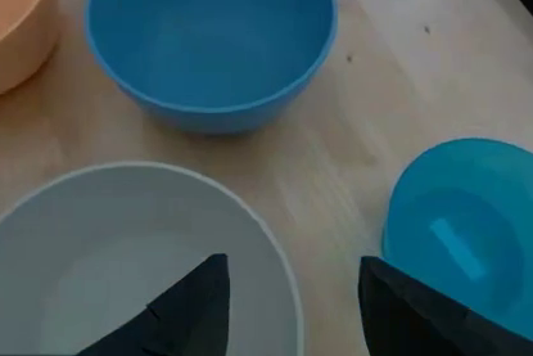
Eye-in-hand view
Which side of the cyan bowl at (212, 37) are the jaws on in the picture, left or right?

right

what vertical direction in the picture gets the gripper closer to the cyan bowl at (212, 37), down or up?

up

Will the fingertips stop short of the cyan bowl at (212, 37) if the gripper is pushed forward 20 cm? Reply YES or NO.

YES

